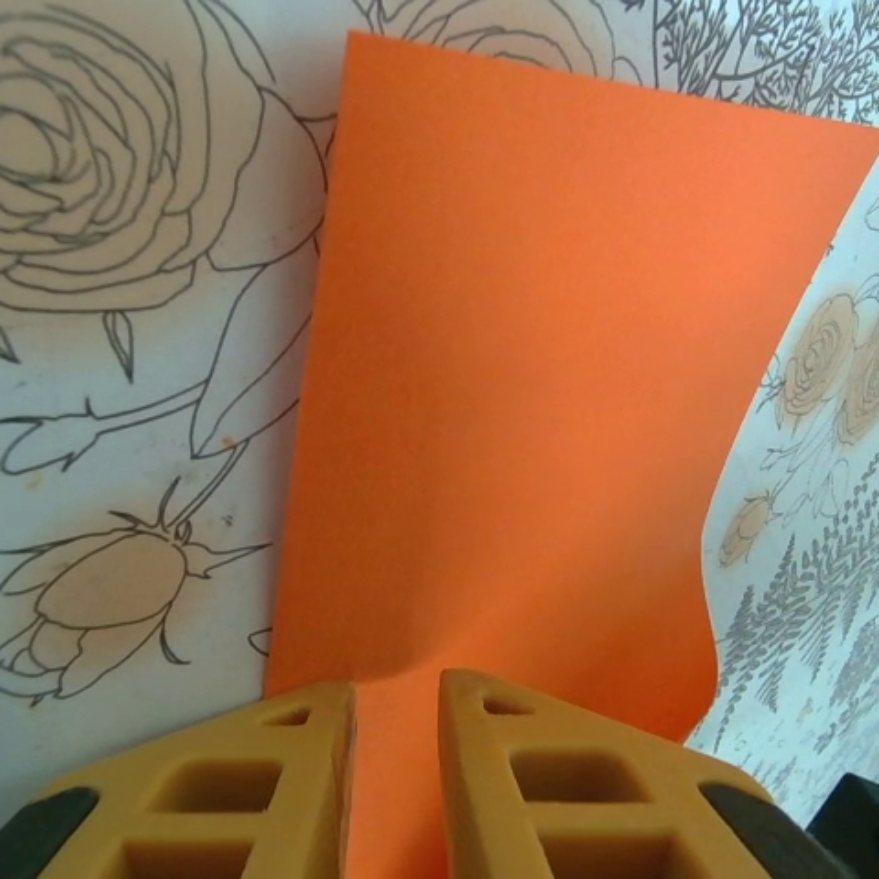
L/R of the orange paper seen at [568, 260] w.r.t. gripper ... right
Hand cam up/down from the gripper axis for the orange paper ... up
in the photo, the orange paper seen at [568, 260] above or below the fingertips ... above
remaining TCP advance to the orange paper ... 0.014 metres
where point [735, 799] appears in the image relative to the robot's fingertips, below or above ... below
